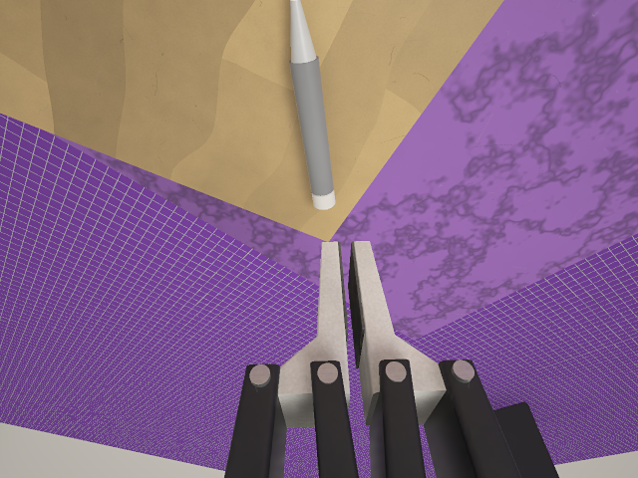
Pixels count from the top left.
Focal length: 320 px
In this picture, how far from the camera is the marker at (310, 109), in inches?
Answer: Around 6.6in
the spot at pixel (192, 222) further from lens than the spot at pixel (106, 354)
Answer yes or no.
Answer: No
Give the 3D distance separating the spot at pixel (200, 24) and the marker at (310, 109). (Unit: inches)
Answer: Around 2.6in
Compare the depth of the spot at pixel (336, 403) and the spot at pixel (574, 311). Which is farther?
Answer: The spot at pixel (574, 311)
